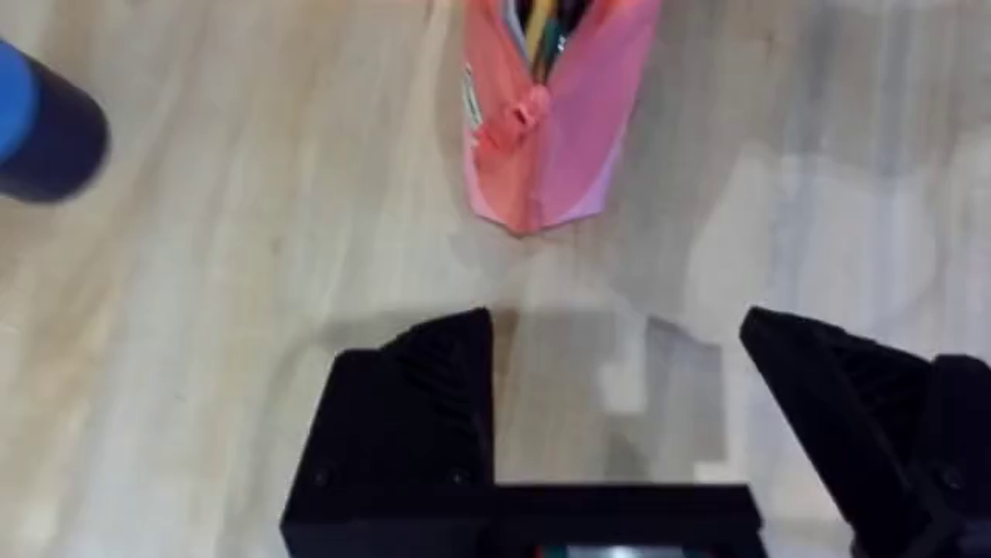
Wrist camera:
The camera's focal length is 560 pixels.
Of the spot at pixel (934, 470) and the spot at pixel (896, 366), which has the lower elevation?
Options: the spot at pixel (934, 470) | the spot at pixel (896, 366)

the spot at pixel (896, 366)

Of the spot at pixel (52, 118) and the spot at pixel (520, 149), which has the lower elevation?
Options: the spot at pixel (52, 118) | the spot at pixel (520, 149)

the spot at pixel (52, 118)

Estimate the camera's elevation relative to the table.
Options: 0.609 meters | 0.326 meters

0.326 meters

